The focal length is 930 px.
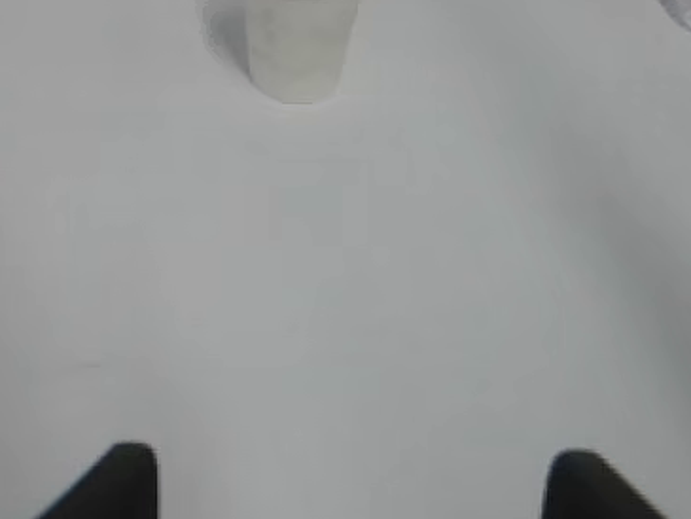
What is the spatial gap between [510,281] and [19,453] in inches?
8.92

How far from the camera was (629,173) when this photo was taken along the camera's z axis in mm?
494

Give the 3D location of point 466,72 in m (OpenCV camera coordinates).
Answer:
(0.070, -0.108, 0.535)

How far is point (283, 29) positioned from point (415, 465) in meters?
0.222

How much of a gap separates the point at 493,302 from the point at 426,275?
33 mm

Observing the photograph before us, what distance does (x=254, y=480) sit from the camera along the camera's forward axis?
0.362 metres

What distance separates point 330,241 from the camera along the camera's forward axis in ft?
1.455

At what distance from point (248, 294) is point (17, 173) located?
0.437 feet

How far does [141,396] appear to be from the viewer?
381mm

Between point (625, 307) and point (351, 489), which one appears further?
point (625, 307)

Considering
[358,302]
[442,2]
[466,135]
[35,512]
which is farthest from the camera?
[442,2]

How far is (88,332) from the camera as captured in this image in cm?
39.8

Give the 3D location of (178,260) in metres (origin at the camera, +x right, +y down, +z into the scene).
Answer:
(-0.077, 0.000, 0.427)

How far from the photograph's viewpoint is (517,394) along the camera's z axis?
0.399m

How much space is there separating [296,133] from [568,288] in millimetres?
162

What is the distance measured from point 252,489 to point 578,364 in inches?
6.05

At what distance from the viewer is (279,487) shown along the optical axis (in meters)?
0.361

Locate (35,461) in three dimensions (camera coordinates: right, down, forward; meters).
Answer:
(-0.119, 0.077, 0.359)

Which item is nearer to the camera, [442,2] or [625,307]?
[625,307]

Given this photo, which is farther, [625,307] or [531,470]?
[625,307]

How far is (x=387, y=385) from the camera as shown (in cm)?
39.5

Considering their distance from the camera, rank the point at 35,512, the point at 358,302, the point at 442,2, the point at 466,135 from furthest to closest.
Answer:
the point at 442,2
the point at 466,135
the point at 358,302
the point at 35,512

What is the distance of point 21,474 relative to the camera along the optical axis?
355mm
